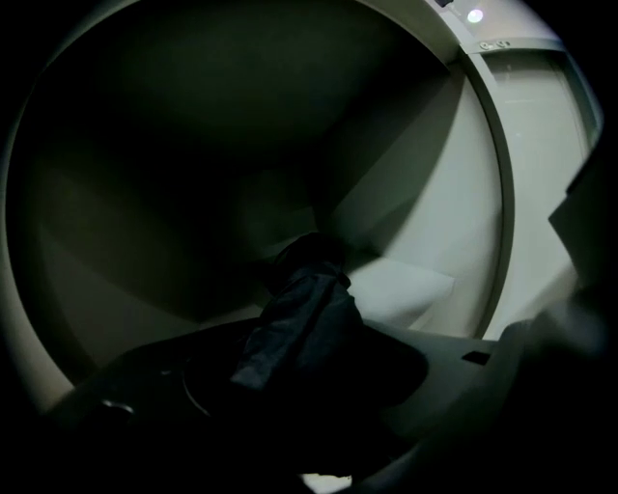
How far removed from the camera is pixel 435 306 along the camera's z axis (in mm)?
101

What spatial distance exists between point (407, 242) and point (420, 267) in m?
0.036

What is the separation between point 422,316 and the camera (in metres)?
0.097

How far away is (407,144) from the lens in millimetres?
121

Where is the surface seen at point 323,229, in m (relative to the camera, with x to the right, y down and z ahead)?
(0.041, -0.044, 0.384)

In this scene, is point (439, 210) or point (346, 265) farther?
point (346, 265)

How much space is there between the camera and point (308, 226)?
1.330ft

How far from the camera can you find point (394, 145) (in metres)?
0.136

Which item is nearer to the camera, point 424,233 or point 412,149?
point 412,149

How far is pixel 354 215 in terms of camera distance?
9.95 inches

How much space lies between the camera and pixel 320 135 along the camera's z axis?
238 millimetres

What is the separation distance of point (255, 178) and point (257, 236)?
15.3 centimetres

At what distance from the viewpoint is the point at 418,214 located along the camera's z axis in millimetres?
141

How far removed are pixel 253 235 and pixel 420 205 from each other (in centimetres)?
34.8

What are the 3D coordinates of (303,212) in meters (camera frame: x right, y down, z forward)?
(-0.014, -0.091, 0.397)

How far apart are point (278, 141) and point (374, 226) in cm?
21.8

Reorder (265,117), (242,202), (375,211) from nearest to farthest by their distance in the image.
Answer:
(265,117) → (375,211) → (242,202)
